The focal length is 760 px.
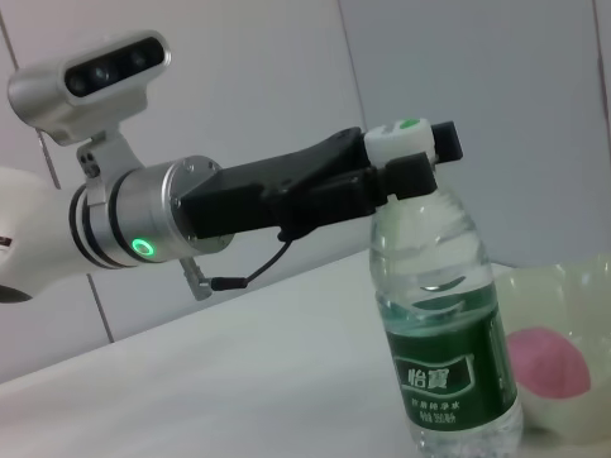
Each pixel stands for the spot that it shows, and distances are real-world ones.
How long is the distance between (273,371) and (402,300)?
32.2cm

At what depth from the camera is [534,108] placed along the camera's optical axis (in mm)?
682

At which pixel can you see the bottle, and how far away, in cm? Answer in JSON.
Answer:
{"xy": [448, 352], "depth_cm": 37.3}

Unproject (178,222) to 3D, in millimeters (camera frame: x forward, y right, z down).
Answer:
(438, -71, -4)

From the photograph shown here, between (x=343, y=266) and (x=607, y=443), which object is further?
(x=343, y=266)

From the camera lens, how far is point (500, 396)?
38.7cm

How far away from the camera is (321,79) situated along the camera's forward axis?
0.937m

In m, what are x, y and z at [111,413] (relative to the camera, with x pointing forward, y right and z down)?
(0.674, -0.167, 0.160)

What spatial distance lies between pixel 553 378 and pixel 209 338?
42.3 cm

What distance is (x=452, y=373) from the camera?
37.7 cm

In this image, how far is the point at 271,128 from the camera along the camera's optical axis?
918mm

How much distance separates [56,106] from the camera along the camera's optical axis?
43.6cm

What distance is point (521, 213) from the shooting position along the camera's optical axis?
74.2cm

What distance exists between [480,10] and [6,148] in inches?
19.07

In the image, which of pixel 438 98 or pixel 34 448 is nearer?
pixel 34 448

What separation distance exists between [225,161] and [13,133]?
0.738 feet

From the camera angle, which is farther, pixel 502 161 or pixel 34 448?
pixel 502 161

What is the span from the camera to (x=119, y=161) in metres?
0.472

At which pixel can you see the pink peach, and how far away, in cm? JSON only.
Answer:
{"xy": [549, 372], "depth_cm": 45.9}
